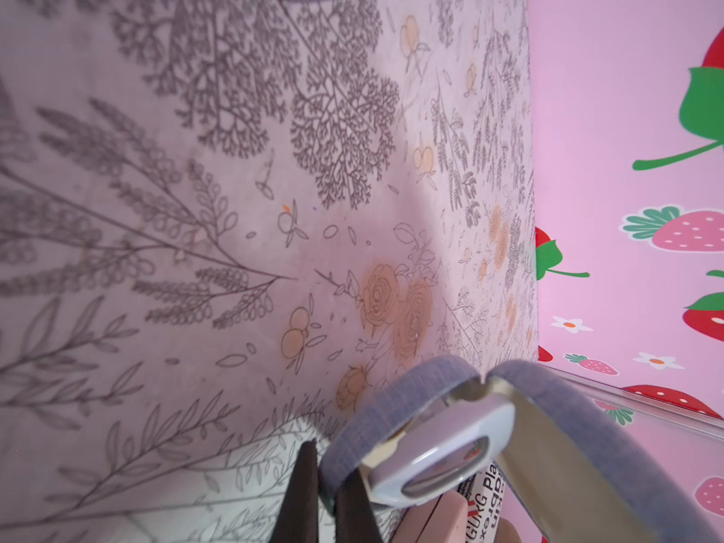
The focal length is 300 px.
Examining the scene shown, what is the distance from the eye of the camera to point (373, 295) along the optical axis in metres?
0.14

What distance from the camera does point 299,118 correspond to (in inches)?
3.57

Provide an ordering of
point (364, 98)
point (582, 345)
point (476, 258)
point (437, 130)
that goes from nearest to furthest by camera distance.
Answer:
point (364, 98), point (437, 130), point (476, 258), point (582, 345)

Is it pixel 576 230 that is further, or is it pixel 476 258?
pixel 576 230

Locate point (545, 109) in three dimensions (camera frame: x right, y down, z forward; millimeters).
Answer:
(174, -145, 311)

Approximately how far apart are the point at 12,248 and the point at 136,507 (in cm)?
6.0

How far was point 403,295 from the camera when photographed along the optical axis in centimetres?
15.8

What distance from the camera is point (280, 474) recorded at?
0.343 ft

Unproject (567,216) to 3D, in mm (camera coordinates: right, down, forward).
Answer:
(255, -63, 405)

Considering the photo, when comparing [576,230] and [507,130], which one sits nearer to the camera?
[507,130]

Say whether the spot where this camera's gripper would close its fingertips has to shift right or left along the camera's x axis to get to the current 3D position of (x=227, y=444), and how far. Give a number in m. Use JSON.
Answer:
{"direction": "left", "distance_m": 0.032}

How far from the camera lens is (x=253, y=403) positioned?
90 mm

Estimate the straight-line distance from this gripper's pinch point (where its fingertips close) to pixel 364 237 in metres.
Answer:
0.07

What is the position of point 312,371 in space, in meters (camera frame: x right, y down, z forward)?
(-0.019, 0.035, 0.110)

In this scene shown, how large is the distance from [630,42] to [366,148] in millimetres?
267

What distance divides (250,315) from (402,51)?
0.12 metres

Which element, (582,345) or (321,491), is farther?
(582,345)

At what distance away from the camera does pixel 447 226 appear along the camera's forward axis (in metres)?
0.19

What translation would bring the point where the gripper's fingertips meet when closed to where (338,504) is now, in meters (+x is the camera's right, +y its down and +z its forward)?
(0.002, -0.003, -0.025)

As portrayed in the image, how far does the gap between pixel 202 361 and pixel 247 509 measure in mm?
54

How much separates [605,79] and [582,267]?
0.878 ft

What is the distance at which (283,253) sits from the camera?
92 mm

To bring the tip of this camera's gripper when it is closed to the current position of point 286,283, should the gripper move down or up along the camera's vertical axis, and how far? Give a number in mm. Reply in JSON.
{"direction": "up", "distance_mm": 49}

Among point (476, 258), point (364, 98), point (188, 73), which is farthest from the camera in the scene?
point (476, 258)

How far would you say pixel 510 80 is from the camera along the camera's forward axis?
0.817ft

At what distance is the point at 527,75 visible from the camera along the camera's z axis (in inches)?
11.31

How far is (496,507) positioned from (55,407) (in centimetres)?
39.0
